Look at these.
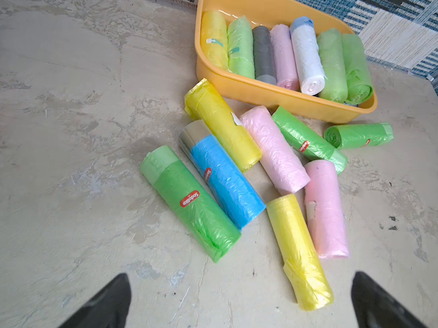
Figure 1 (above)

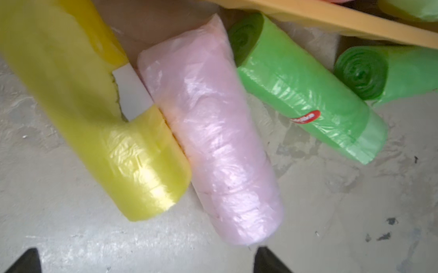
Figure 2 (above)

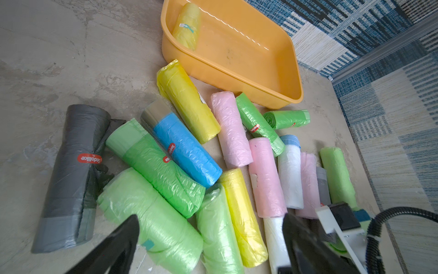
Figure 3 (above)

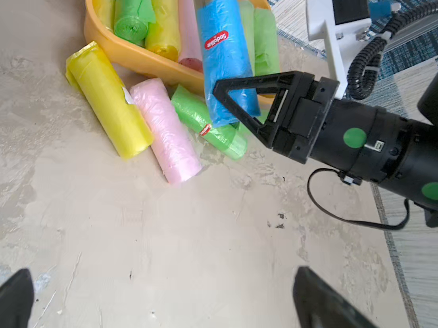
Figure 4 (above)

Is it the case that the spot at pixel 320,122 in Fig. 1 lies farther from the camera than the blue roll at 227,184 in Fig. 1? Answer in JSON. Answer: {"estimate": true}
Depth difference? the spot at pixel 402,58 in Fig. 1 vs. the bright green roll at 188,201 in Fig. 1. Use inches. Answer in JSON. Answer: {"estimate_in": 12.5}
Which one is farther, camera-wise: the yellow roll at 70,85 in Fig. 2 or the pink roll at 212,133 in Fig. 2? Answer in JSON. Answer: {"estimate": "pink roll"}
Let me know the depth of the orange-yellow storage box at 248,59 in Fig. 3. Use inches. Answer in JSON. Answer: {"estimate_in": 16.9}
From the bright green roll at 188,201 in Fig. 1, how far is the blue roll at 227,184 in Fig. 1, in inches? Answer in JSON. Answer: {"estimate_in": 2.1}
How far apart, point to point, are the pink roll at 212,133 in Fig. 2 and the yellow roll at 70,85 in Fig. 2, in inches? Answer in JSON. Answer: {"estimate_in": 3.0}
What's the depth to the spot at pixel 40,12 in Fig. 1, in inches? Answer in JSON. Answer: {"estimate_in": 14.2}
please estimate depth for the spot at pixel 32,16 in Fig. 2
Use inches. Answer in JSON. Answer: {"estimate_in": 3.4}
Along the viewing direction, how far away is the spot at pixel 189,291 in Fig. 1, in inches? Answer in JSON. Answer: {"estimate_in": 10.8}
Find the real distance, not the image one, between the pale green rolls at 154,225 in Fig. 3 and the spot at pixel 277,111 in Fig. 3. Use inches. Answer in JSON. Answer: {"estimate_in": 12.7}
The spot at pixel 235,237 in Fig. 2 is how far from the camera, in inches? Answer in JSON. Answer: {"estimate_in": 7.3}
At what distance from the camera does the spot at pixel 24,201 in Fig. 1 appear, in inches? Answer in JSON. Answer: {"estimate_in": 10.6}
